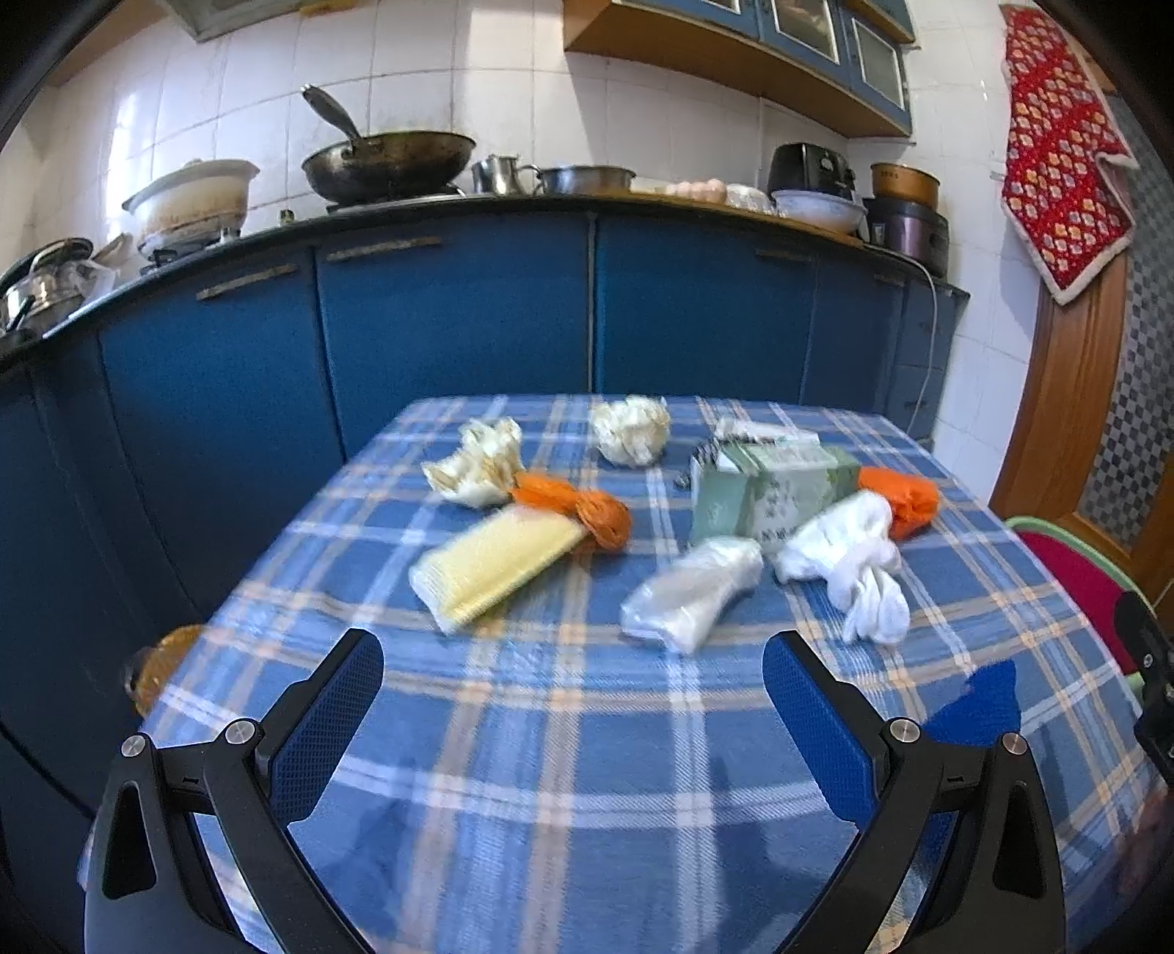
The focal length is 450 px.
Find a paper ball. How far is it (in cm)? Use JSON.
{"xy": [630, 430], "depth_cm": 30.9}
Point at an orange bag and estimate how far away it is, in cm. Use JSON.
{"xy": [899, 500], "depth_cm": 23.4}
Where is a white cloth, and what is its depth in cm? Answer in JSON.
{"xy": [851, 565], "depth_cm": 17.9}
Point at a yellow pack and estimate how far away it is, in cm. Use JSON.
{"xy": [495, 565], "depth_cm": 20.7}
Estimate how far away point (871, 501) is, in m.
0.19
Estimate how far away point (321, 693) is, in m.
0.08
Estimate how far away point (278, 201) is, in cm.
69.1
